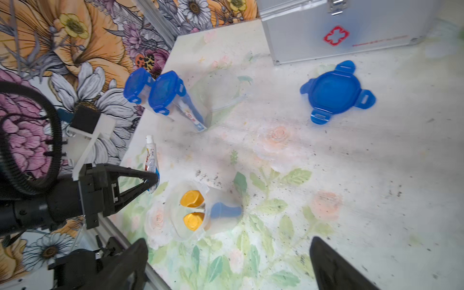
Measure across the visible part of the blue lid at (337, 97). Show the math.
Actual size ~ 8.5 cm
Edges: (325, 73), (344, 111)
Apparent size = sqrt((344 - 325)**2 + (111 - 73)**2) = 42 px
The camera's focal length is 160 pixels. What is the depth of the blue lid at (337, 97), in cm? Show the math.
Depth = focal length * actual size / apparent size = 160 * 8.5 / 42 = 32.4 cm
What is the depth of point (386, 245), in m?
0.23
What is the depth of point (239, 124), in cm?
40.6
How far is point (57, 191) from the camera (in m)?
0.21
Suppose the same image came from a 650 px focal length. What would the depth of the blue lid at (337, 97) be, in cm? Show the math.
Depth = focal length * actual size / apparent size = 650 * 8.5 / 42 = 131.5 cm
